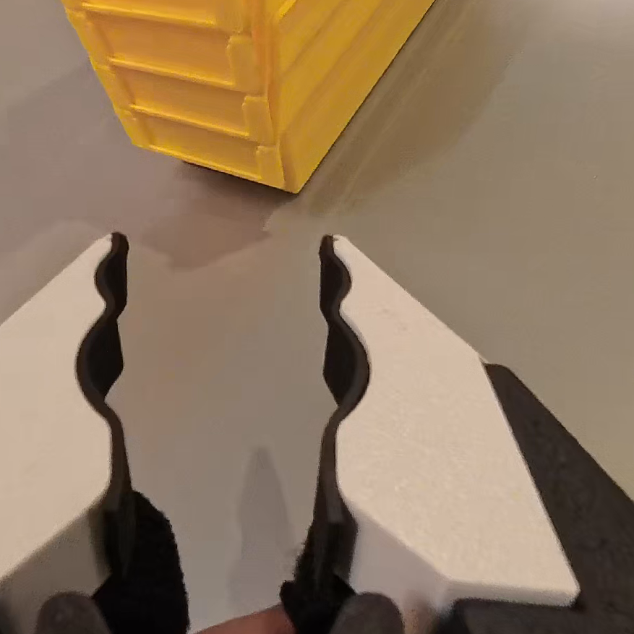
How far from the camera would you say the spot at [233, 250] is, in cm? 28.5 cm
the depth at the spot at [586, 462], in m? 0.083 m
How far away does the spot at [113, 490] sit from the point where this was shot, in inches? 2.7 in
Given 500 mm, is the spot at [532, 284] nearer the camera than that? Yes
